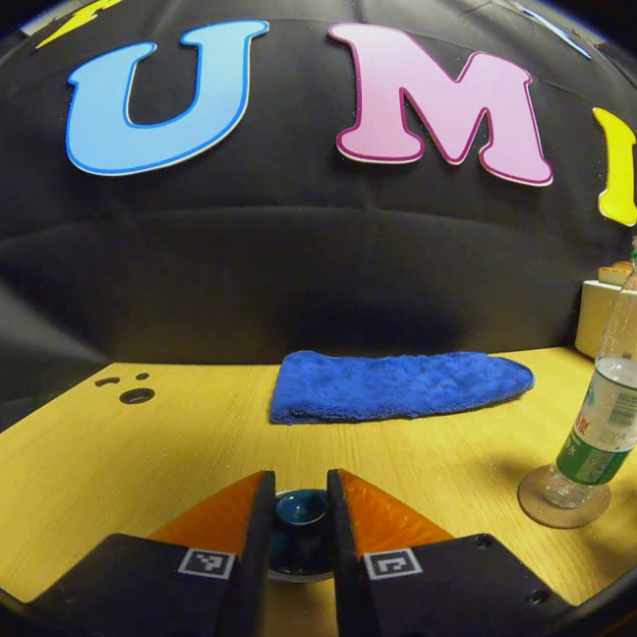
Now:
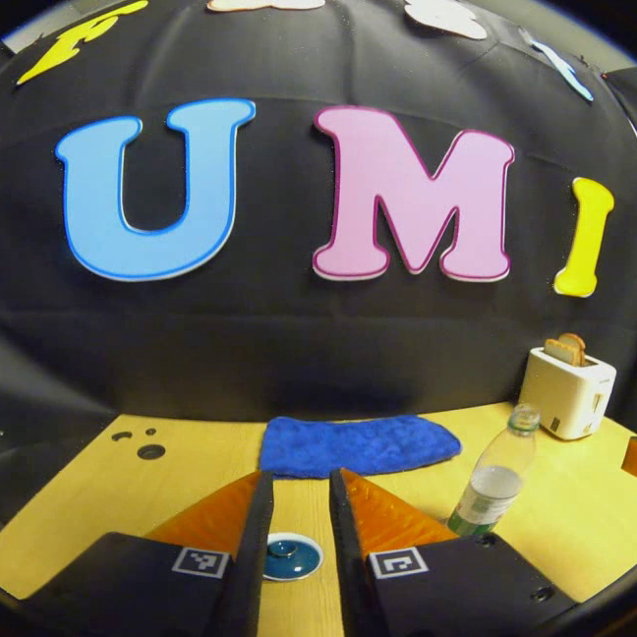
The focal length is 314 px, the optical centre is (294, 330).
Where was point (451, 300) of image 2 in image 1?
[495, 203]
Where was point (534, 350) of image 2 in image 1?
[587, 281]
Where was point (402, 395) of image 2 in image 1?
[447, 327]
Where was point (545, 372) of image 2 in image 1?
[604, 303]
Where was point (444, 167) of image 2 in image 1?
[466, 74]
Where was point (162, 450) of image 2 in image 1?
[151, 394]
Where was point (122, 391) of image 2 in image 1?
[116, 333]
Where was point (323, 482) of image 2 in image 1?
[360, 425]
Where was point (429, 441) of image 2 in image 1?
[492, 373]
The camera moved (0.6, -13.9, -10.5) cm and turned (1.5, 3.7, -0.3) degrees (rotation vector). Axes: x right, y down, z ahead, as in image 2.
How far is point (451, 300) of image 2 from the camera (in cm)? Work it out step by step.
Match in image 1: (495, 203)
Lens distortion: too large to triangulate
Depth by eye ≈ 48.0 cm
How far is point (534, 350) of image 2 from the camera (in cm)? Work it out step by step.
Match in image 1: (587, 281)
Lens distortion: too large to triangulate
Depth by eye ≈ 52.8 cm
